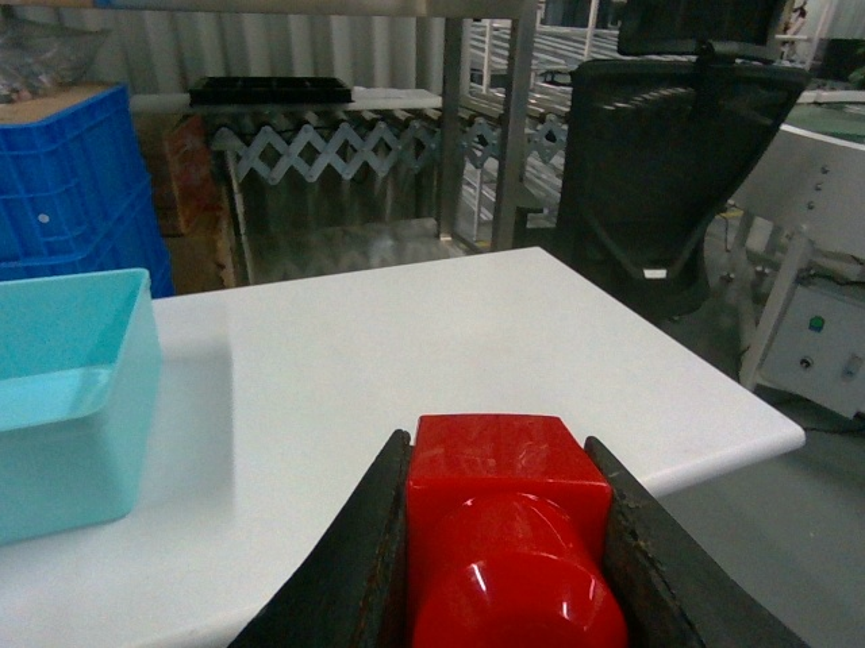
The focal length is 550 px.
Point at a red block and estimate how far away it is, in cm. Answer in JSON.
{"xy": [503, 528], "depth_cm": 7.3}
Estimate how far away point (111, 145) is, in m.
0.836
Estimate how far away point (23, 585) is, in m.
0.357
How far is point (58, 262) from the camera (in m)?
0.679
